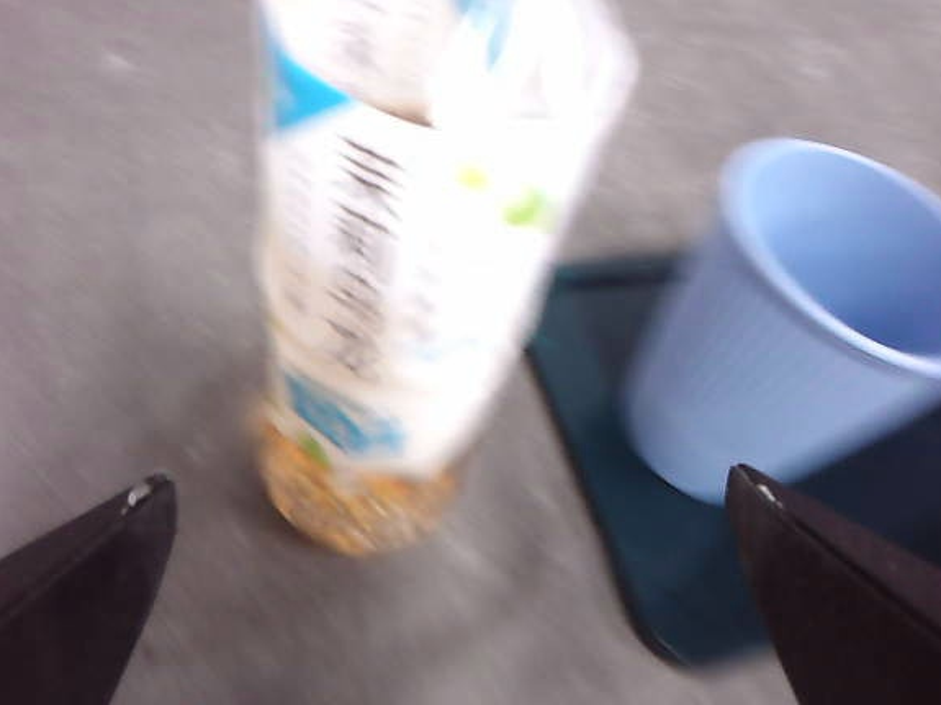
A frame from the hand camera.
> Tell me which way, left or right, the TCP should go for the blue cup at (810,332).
right
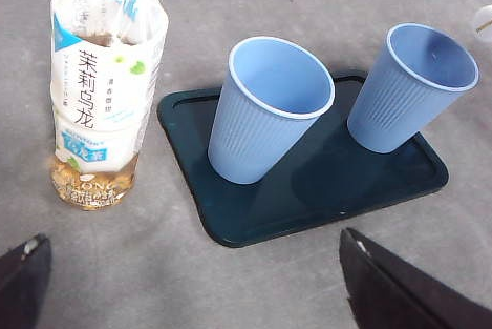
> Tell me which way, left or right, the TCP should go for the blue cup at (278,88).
right
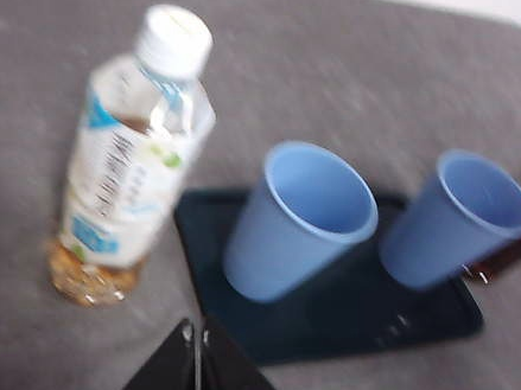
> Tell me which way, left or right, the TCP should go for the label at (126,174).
left
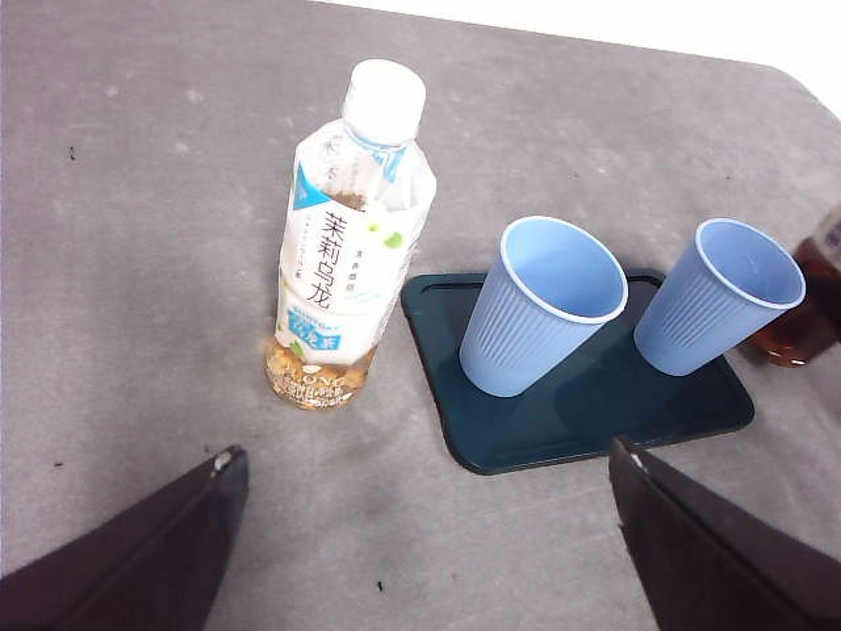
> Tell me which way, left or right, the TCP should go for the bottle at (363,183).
left
